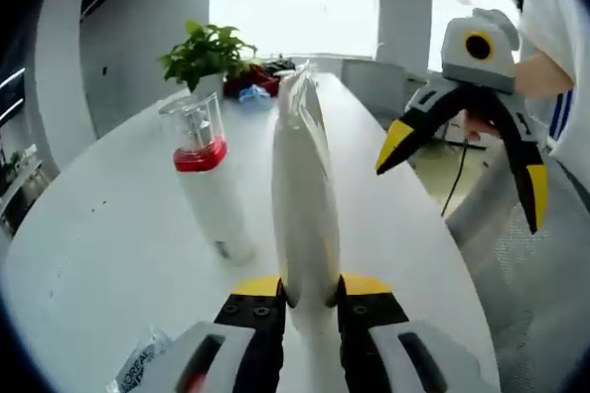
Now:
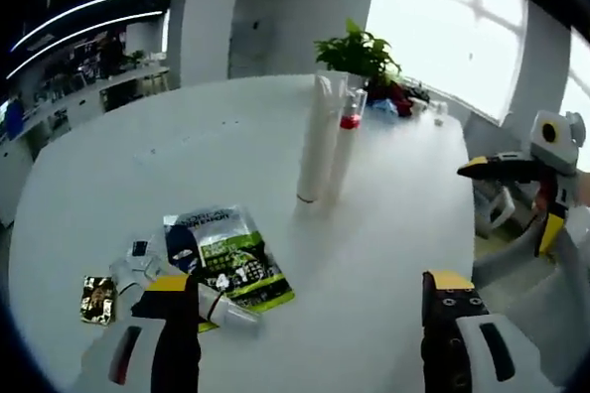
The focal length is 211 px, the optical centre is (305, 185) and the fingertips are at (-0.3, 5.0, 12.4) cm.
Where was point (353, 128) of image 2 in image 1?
[221, 160]
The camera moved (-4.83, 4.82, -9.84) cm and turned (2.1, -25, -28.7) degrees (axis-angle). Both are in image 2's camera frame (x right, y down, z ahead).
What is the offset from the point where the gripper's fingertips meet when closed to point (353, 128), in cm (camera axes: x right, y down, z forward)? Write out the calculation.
Same point in image 1: (221, 160)
Lens distortion: small
With the camera's turn undone = (221, 160) rotated by (-2.1, 25, 28.7) degrees = (332, 156)
Parallax in y = 156 − 128 = 28 px
Pixels from centre = 156 − 185 = -29 px
Depth = (focal length × move down − pixels from centre × move ahead) / parallax = (211 × 4.82 − (-29) × (-9.84)) / 28 = (1017.02 − 285.36) / 28 = 731.66 / 28 = 26.1 cm
Right of the camera ≈ 6.3 cm
Down from the camera ≈ -7.4 cm
Offset = (right, down, depth) − fingertips = (6.3, -7.4, 26.1) − (-0.3, 5.0, 12.4) = (6.6, -12.4, 13.7) cm
Is that point where the fingertips would close? no
